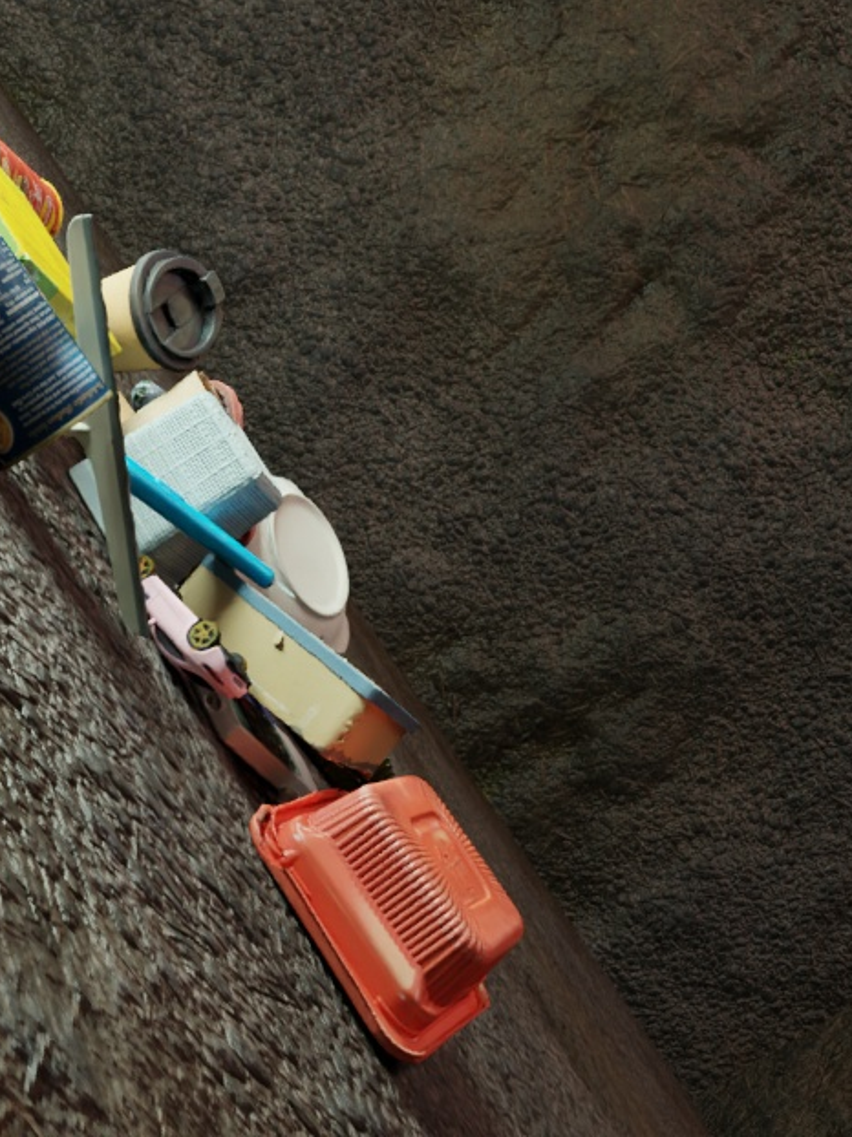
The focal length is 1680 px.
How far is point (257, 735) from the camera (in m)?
1.093
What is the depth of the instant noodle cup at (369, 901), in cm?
98.9
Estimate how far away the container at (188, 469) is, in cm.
114.4
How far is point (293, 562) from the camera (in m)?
1.385
